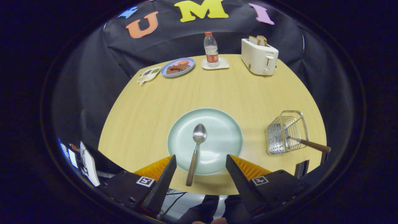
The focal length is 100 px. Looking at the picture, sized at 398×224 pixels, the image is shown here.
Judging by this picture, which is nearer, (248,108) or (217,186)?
(217,186)

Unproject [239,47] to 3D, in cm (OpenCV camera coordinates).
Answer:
(30.0, -55.5, 54.8)

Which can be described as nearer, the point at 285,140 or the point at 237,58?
the point at 285,140

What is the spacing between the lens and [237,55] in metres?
0.53

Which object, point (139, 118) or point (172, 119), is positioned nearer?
point (172, 119)

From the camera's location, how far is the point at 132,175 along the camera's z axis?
2.40 inches

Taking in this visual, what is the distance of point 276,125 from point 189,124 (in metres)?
0.24

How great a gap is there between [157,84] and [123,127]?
301mm

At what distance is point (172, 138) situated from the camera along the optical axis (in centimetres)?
26.4

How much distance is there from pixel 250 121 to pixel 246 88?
165 mm

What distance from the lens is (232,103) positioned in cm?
31.5

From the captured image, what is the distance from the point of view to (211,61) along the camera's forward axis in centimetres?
43.4

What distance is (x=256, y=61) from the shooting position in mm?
317

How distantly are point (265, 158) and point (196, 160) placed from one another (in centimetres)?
18.2

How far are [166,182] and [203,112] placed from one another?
237mm

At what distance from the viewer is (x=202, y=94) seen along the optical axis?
363mm

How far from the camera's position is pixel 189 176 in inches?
6.73

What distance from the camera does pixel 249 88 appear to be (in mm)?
342

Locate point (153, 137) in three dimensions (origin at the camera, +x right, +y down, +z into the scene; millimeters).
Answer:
(-153, 95, 298)

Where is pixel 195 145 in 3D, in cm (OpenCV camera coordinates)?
(-0.9, 10.3, 25.2)

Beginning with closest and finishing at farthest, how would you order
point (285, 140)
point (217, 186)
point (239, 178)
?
point (239, 178), point (285, 140), point (217, 186)

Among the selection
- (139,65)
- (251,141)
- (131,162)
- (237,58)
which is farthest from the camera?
(139,65)

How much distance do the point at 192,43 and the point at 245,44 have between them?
1.383ft
